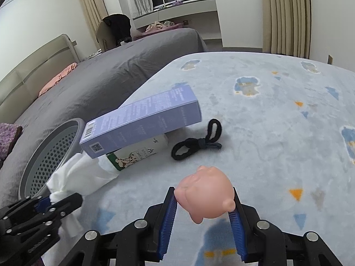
I'm wondering whether the pink pig toy at (205, 195) is less wide than 3 in. Answer yes or no. Answer: Yes
distance camera the pink pig toy at (205, 195)
(Unit: inches) A rough figure will do. Just the number. Answer: 4
